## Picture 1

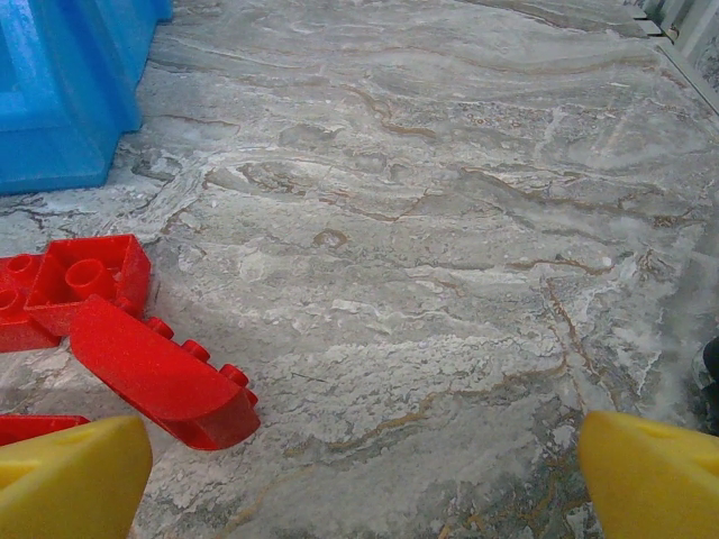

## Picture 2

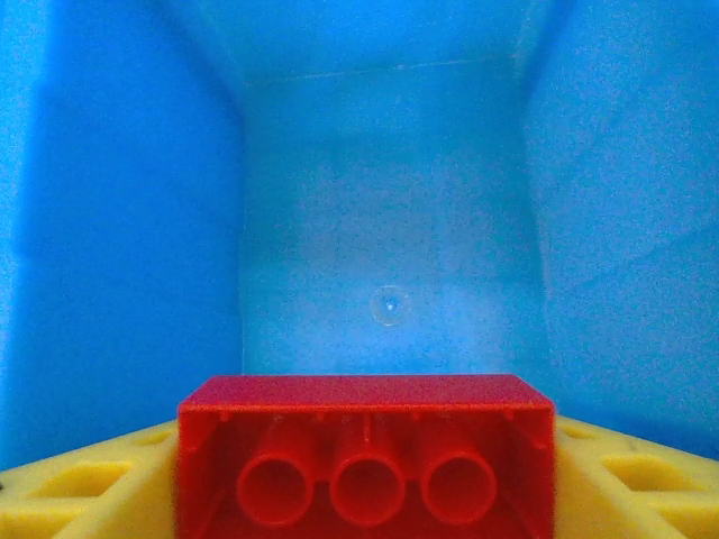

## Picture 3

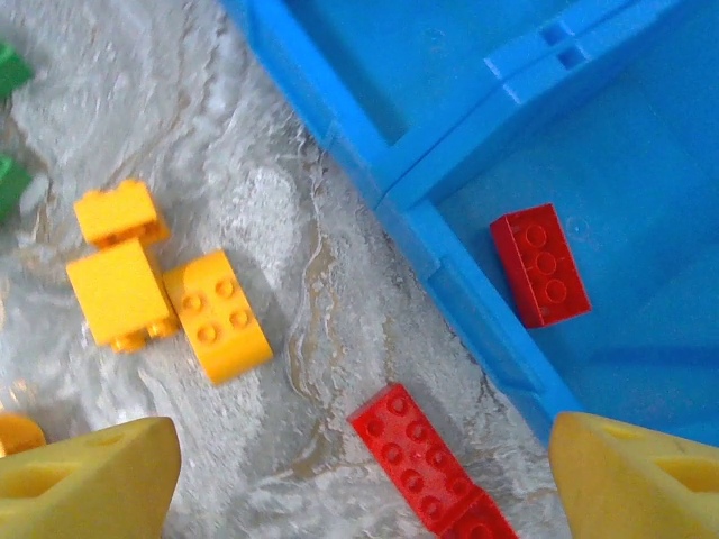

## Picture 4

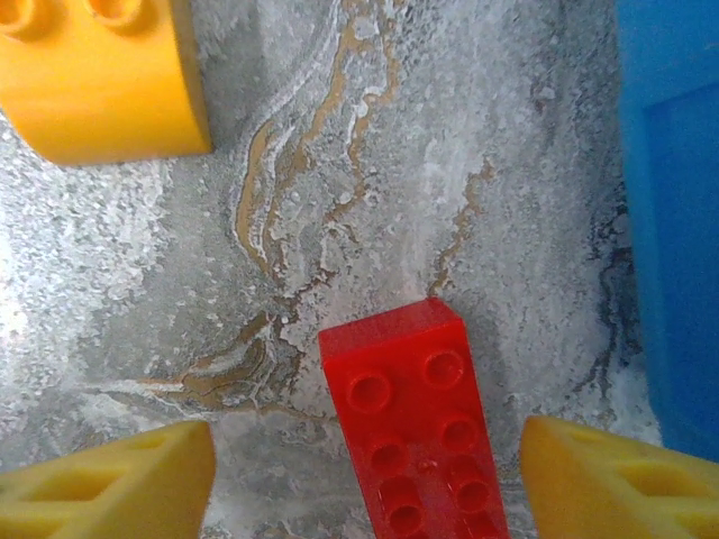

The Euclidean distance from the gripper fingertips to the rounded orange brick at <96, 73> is 3.4 inches.
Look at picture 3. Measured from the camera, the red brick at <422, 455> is 8.3 inches away.
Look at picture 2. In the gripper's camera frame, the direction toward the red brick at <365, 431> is up.
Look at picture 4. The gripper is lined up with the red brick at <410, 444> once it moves 0.4 inches right and 0.2 inches down.
